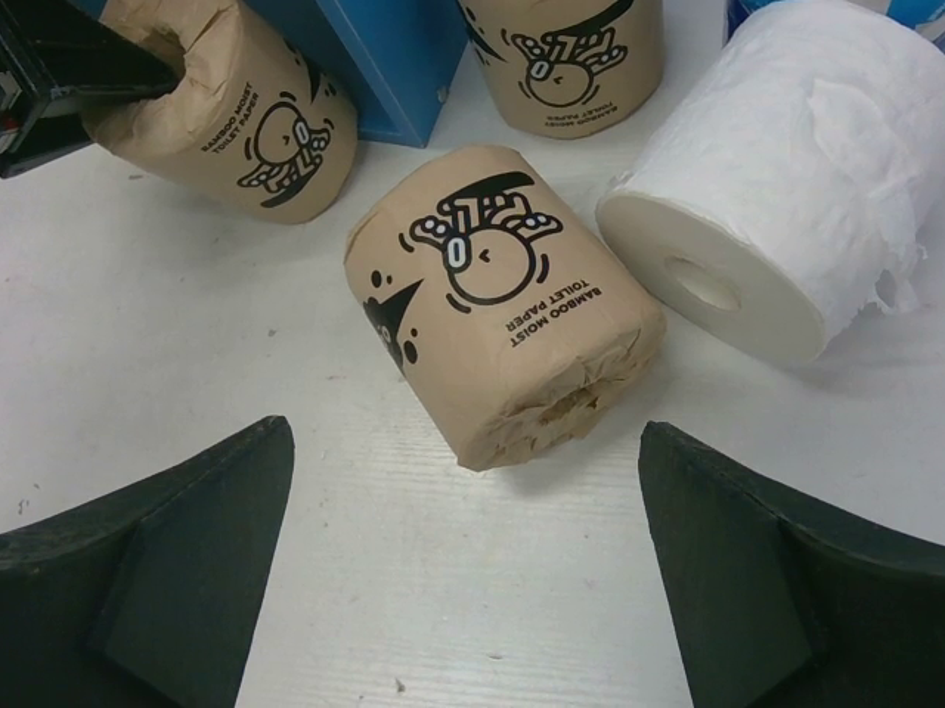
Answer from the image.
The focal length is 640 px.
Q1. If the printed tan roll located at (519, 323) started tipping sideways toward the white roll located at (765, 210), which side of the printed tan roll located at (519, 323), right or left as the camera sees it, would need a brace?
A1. right

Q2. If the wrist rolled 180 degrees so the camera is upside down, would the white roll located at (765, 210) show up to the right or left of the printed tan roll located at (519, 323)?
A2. left

